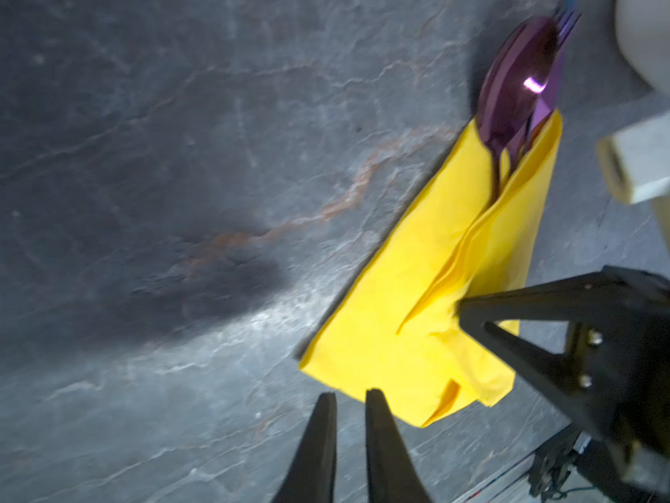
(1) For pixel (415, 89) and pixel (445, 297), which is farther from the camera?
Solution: pixel (445, 297)
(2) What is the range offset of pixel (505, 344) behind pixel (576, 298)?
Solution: 2.6 cm
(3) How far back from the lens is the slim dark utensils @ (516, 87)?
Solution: 12.9 cm
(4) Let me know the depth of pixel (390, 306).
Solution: 15.0 cm
